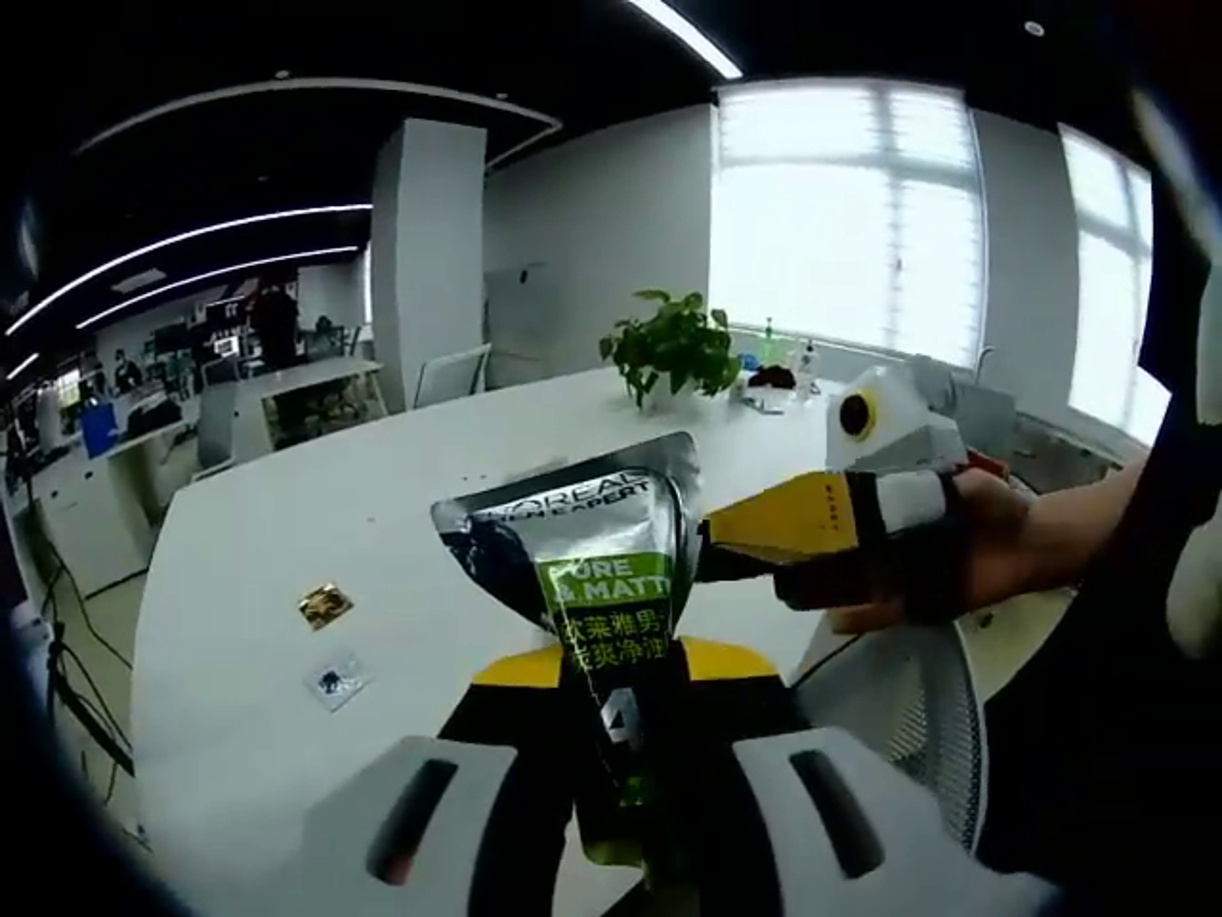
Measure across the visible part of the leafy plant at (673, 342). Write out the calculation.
True size ≈ 37.1 cm
Opposite edges: (600, 355), (728, 334)
Size in pixels = sqrt((728 - 600)^2 + (355 - 334)^2) = 130 px
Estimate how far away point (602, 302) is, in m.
2.965
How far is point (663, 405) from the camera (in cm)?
115.7
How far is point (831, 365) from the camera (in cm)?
213.0
